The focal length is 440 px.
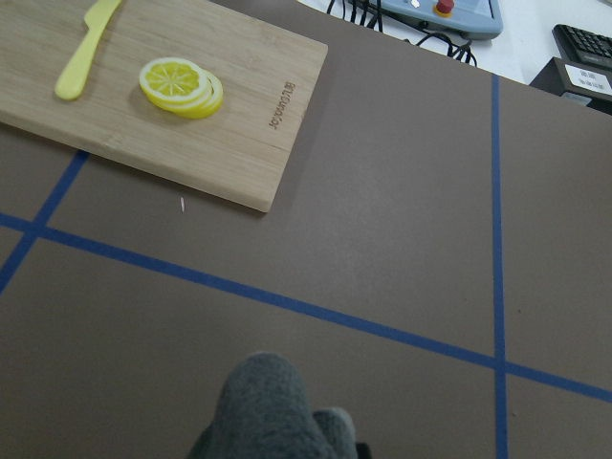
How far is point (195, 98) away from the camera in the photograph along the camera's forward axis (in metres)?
0.40

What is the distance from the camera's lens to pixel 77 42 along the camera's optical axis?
0.42 m

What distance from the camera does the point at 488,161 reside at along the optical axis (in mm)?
497

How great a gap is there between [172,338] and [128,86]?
0.24 meters

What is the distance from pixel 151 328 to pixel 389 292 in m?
0.20

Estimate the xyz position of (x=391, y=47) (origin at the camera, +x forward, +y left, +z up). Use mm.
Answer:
(561, -107, 229)

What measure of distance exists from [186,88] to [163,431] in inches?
11.17

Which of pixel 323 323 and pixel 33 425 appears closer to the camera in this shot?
pixel 33 425

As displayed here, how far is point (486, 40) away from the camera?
0.81 meters

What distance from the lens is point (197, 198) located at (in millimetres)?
386

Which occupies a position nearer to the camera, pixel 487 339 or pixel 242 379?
pixel 242 379

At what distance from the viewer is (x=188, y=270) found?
1.149 feet

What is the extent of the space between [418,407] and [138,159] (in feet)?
1.00

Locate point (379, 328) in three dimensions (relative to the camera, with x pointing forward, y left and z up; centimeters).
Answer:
(36.4, -5.9, -8.3)

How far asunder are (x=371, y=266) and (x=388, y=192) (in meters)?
0.09

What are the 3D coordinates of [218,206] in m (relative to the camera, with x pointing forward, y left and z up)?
(0.387, 0.077, 0.019)

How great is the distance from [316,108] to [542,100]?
1.059ft

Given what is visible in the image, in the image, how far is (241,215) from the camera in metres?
0.39

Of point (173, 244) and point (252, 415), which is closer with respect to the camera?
point (252, 415)

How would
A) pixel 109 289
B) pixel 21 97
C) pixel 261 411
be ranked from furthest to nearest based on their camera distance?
1. pixel 21 97
2. pixel 109 289
3. pixel 261 411

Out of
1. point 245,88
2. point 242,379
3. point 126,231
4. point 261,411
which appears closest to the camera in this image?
point 261,411

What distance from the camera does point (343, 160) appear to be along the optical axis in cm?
44.6

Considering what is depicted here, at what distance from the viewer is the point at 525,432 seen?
350 millimetres
